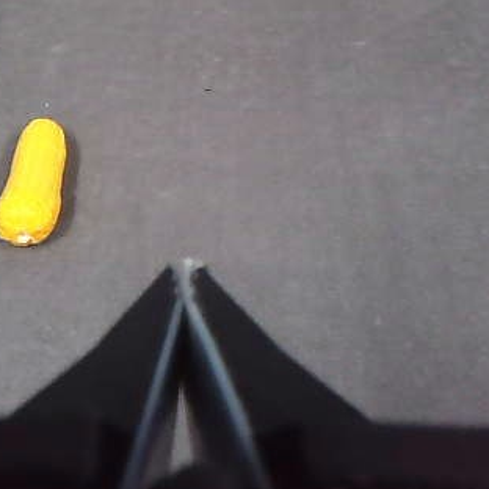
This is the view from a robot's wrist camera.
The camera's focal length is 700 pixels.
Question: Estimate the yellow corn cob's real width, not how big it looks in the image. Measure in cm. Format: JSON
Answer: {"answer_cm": 4.4}

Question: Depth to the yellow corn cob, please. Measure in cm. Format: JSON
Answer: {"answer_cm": 53.5}

